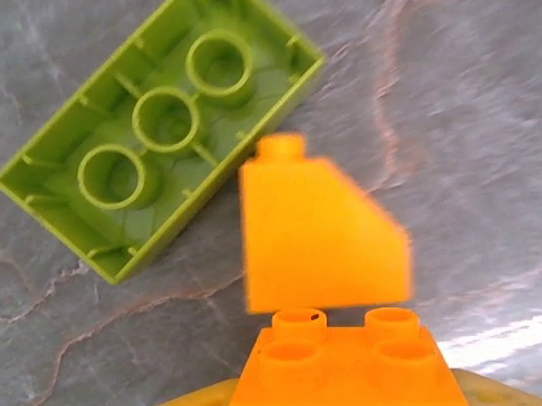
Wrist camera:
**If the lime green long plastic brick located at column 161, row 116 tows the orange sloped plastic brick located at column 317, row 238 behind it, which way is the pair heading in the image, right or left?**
left

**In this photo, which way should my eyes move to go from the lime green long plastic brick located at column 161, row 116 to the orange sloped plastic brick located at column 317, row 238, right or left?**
right

